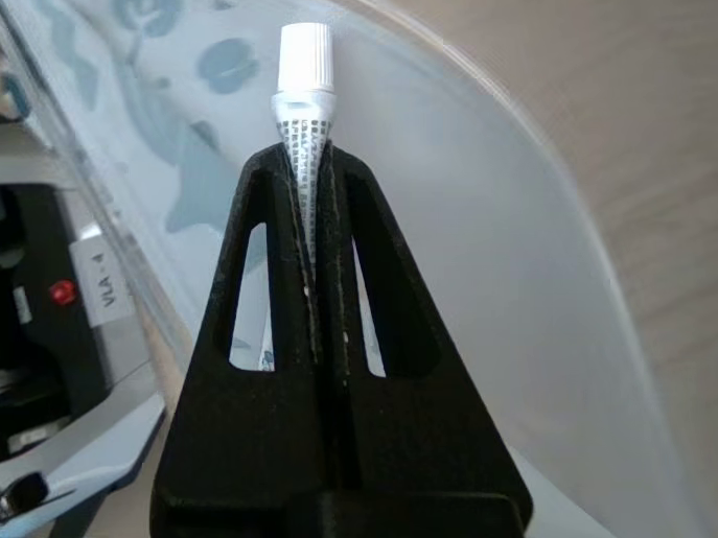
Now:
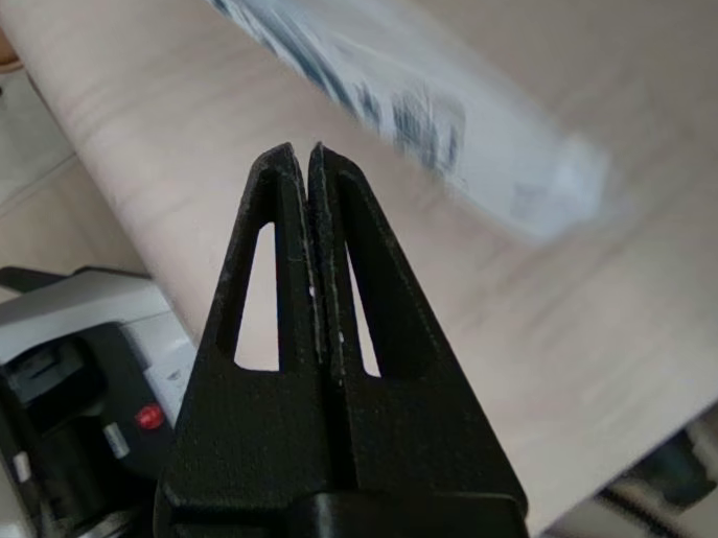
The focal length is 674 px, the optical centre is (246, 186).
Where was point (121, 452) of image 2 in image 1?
[25, 318]
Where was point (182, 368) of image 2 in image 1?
[108, 252]
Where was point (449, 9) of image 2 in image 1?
[550, 34]
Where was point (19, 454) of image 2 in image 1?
out of view
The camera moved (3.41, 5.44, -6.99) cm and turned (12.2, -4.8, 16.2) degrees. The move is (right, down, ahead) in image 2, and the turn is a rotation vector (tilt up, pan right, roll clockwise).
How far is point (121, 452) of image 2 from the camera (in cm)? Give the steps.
Match in image 1: (25, 318)
Lens distortion: small
With the camera's turn undone = (25, 318) rotated by (-12.2, 4.8, -16.2) degrees = (140, 523)
Disparity in y = 523 − 452 = 71 px
Pixels from centre = 523 − 186 = 337 px
Depth = (focal length × move down − pixels from centre × move ahead) ÷ disparity = (674 × 5.44 − 337 × (-6.99)) ÷ 71 = (3666.56 − (-2355.63)) ÷ 71 = 6022.19 ÷ 71 = 84.8 cm
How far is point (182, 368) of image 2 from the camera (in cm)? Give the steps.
Match in image 1: (108, 252)
Lens distortion: small
With the camera's turn undone = (108, 252) rotated by (-12.2, 4.8, -16.2) degrees = (205, 429)
Disparity in y = 429 − 368 = 61 px
Pixels from centre = 429 − 186 = 243 px
Depth = (focal length × move down − pixels from centre × move ahead) ÷ disparity = (674 × 5.44 − 243 × (-6.99)) ÷ 61 = (3666.56 − (-1698.57)) ÷ 61 = 5365.13 ÷ 61 = 88.0 cm
